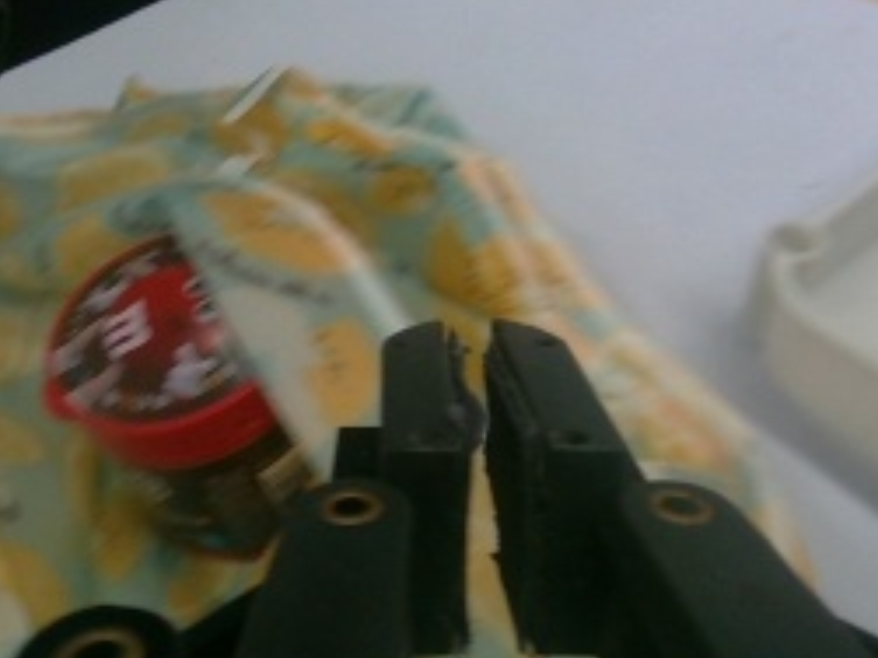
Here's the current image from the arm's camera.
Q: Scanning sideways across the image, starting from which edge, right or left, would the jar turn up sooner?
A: left
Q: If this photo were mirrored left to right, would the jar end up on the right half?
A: yes
